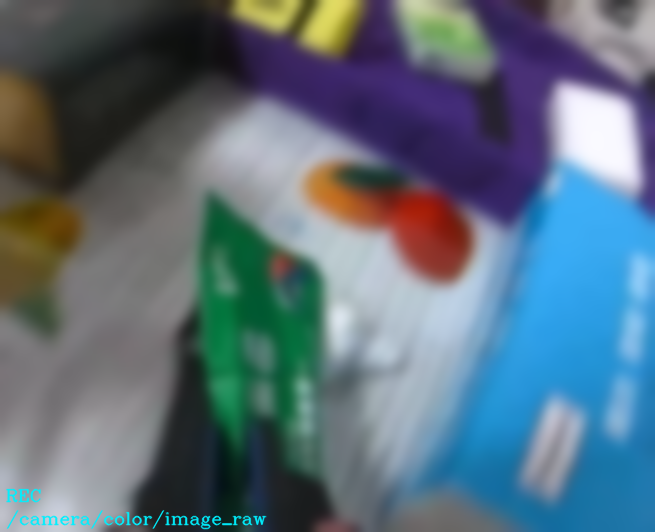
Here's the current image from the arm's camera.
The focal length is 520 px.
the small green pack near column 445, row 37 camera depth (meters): 0.298
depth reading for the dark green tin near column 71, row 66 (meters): 0.164
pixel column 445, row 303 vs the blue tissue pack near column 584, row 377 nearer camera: blue tissue pack near column 584, row 377
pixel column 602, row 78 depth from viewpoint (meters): 0.341
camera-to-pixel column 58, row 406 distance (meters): 0.150
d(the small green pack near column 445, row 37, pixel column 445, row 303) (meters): 0.180
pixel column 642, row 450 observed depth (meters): 0.128
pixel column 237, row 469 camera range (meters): 0.103
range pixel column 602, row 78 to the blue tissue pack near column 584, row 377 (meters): 0.303
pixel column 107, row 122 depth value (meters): 0.200
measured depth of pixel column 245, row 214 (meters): 0.217
